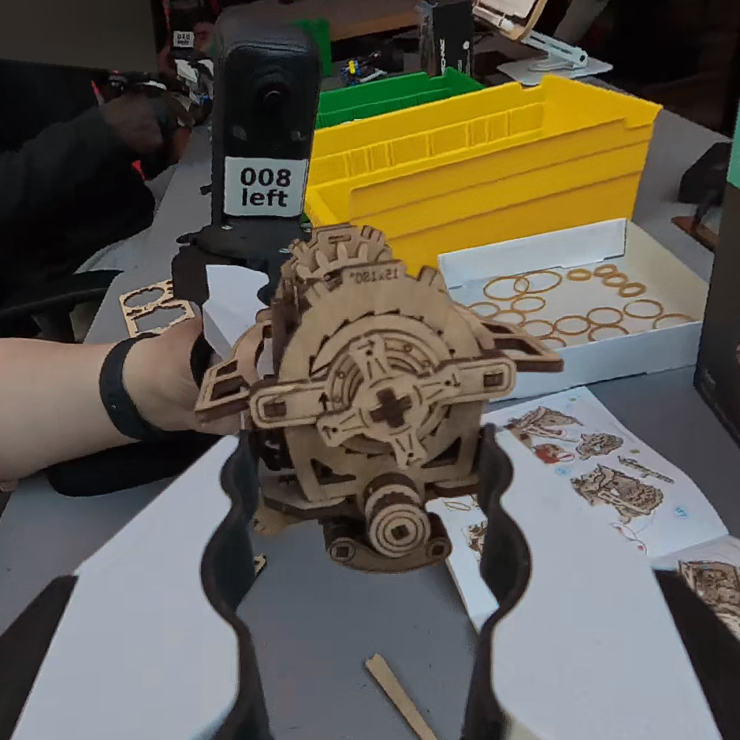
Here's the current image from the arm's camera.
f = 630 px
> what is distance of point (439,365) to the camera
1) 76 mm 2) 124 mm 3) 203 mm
2
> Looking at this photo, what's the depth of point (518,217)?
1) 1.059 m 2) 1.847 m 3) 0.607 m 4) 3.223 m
3
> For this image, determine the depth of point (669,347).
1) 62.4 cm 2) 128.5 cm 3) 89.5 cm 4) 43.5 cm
4
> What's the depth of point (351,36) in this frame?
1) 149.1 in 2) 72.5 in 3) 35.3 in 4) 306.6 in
2
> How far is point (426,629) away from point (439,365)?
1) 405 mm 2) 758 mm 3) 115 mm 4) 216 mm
4
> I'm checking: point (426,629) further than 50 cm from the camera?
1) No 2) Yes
1
